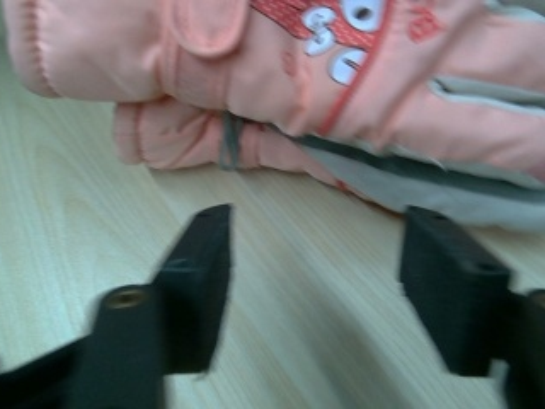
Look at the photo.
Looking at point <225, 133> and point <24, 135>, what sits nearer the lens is point <225, 133>.
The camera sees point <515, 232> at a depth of 14.6 cm.
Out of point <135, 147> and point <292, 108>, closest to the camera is point <292, 108>.
